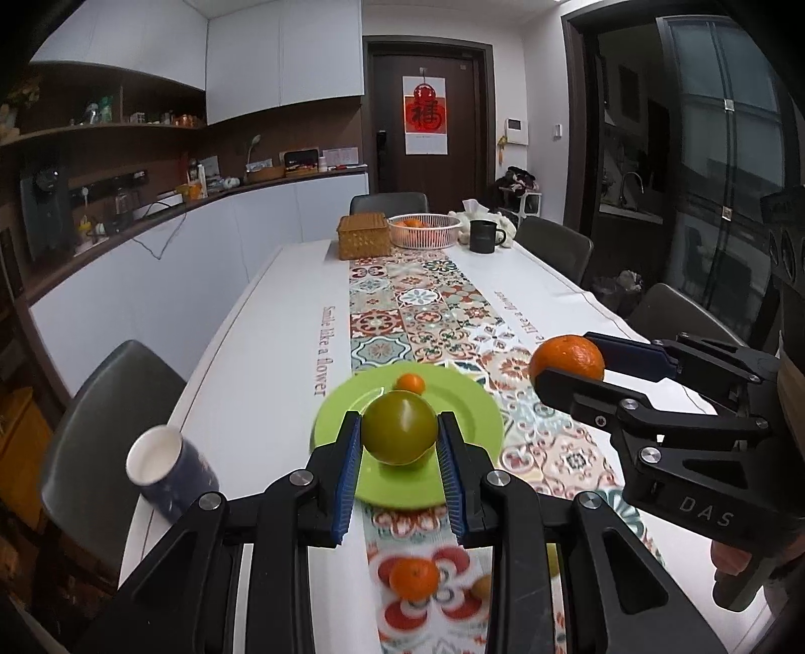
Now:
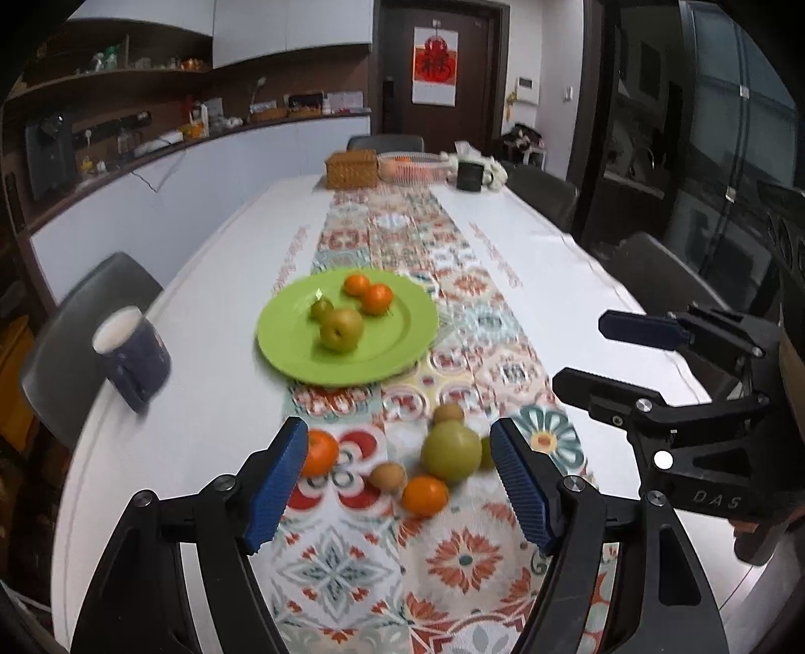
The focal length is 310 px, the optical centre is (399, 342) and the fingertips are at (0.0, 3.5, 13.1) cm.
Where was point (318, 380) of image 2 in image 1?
[398, 502]
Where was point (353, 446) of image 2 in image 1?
[448, 563]
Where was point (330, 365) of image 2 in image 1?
[405, 483]
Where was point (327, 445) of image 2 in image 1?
[427, 572]
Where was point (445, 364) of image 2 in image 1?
[515, 464]
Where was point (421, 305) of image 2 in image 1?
[480, 403]
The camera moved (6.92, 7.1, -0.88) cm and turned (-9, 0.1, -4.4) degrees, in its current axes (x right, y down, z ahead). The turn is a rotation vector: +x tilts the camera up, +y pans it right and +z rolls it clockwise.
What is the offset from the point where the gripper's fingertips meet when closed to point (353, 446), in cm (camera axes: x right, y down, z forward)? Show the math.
In image 1: (448, 563)
Lens distortion: too large to triangulate
Depth by eye ≈ 26.2 cm
Right of the camera ≈ -4.0 cm
Down from the camera ≈ 9.2 cm
From the fingertips = (right, down, depth) - fingertips = (-4.0, 9.2, 26.2) - (0.0, 3.5, 13.1) = (-4.0, 5.7, 13.1) cm
If I closed now, would that point be between the fingertips? no
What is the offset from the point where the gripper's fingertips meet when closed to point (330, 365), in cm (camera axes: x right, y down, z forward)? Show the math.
In image 1: (405, 483)
Lens distortion: small
With the camera's turn undone = (405, 483) rotated by (9, -0.1, 4.4) degrees = (396, 428)
Disparity in x = 396 - 330 = 66 px
Pixels from centre = 396 - 399 = -3 px
Depth = (focal length · move right - pixels from centre · move ahead) / disparity = (310 · 6.92 - (-3) · (-0.88)) / 66 = (2145.2 - 2.64) / 66 = 2142.56 / 66 = 32.5 cm
Right of the camera ≈ -7.4 cm
Down from the camera ≈ 2.5 cm
From the fingertips = (right, down, depth) - fingertips = (-7.4, 2.5, 32.5) - (0.0, 3.5, 13.1) = (-7.4, -1.0, 19.4) cm
If I closed now, would that point be between the fingertips? no
